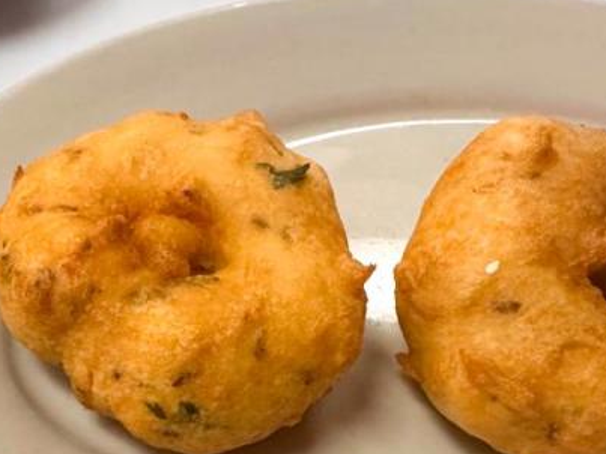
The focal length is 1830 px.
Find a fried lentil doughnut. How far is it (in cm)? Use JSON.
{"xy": [181, 278], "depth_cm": 36.0}
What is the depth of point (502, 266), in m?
0.352
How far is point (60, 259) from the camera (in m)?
0.353
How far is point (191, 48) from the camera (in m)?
0.425
